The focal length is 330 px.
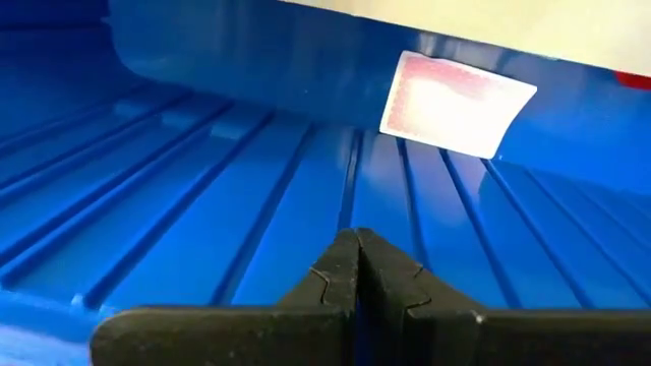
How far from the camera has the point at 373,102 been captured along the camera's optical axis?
0.755ft

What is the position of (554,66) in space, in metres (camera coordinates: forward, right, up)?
(0.206, 0.143, 0.075)

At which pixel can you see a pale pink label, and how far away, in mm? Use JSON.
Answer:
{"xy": [457, 104], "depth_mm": 222}

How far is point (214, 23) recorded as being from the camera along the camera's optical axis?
218 millimetres

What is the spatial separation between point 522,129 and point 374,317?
7.99 inches

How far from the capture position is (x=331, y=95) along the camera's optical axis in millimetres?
231

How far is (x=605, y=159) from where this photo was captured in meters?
0.225

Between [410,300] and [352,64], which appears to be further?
[352,64]

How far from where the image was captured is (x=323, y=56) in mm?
220

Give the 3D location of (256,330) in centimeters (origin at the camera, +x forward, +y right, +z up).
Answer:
(3.4, -0.7, -1.5)

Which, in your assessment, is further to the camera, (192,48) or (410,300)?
(192,48)

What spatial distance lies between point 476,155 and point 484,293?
13.3 cm

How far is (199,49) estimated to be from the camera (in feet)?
0.742

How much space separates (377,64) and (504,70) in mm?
81

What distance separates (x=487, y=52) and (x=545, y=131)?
0.069 metres

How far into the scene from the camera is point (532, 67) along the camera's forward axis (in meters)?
0.208

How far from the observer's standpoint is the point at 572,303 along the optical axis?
130mm
